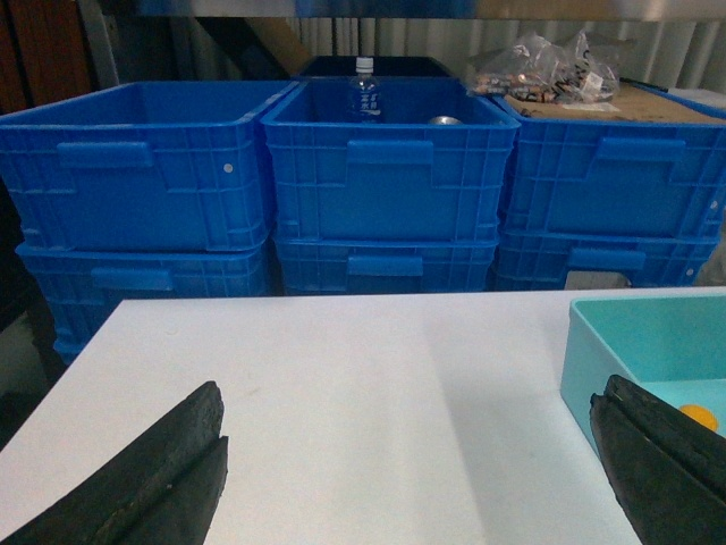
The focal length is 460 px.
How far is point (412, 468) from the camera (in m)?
0.373
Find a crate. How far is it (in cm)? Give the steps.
Location: (399, 178)
Endpoints: (273, 160), (505, 160)
Size in the image = 505 - 273 = 232 px
Actual size: about 29.0 cm
Depth = focal length * actual size / size in the image = 460 * 29.0 / 232 = 57.5 cm
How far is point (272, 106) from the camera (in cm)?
62.8
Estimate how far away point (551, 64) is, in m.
0.764
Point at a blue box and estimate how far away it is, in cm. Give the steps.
Location: (315, 267)
Endpoints: (281, 266), (486, 270)
Size in the image = sqrt((486 - 281)^2 + (270 - 266)^2) = 205 px
Actual size: about 29.1 cm
Depth = focal length * actual size / size in the image = 460 * 29.1 / 205 = 65.3 cm
